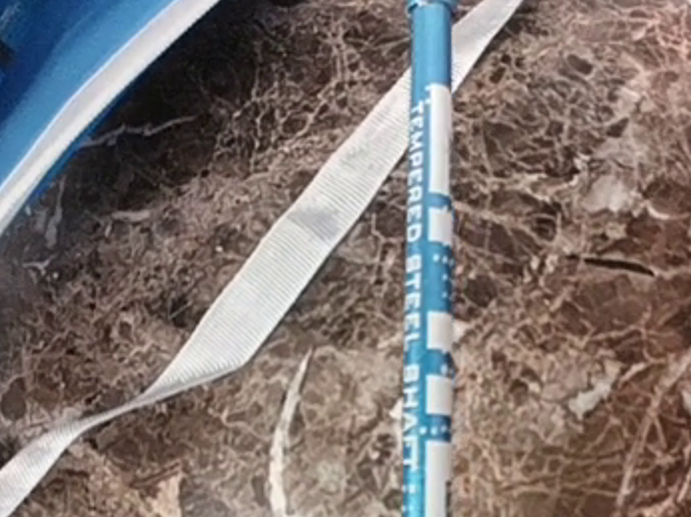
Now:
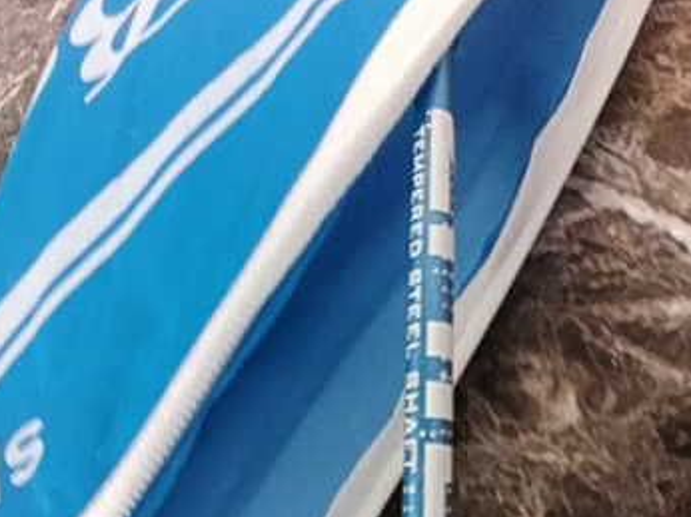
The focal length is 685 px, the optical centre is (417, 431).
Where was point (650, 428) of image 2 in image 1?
out of view
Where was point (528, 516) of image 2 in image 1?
[332, 37]
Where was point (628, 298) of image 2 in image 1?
out of view
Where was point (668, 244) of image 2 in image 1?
out of view
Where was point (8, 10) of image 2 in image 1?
out of view
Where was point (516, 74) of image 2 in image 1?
out of view
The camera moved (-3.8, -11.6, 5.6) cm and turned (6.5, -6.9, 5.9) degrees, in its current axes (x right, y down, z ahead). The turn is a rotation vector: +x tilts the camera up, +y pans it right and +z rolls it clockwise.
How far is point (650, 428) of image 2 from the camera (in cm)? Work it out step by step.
Match in image 1: out of view, so can't triangulate
Depth ≈ 13.7 cm
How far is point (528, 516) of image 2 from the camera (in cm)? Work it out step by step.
Match in image 1: (332, 37)
Lens distortion: too large to triangulate
Depth ≈ 14.6 cm
